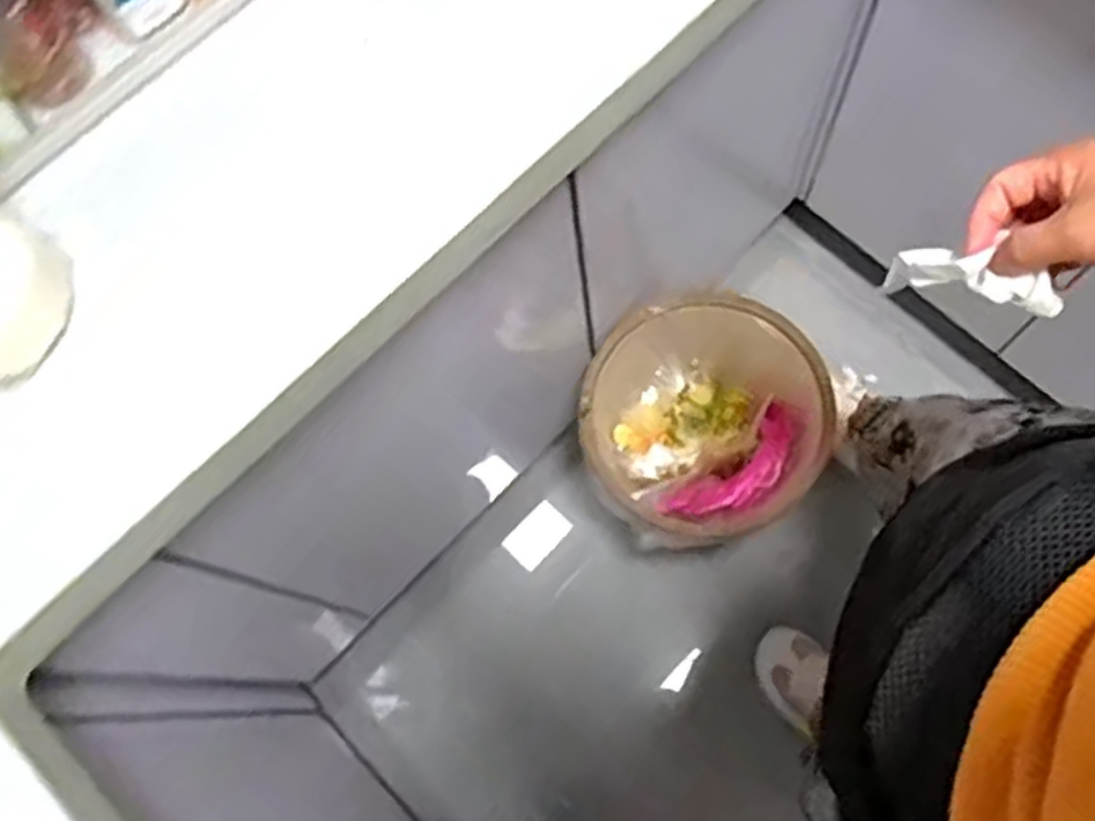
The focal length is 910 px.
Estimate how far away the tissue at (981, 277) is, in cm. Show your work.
Edges: (885, 274), (1063, 301)
True size ≈ 9.6 cm
Apparent size = √((1063 - 885)² + (301 - 274)²) = 180 px
Distance from the camera = focal length × true size / apparent size = 910 × 9.6 / 180 = 48.5 cm
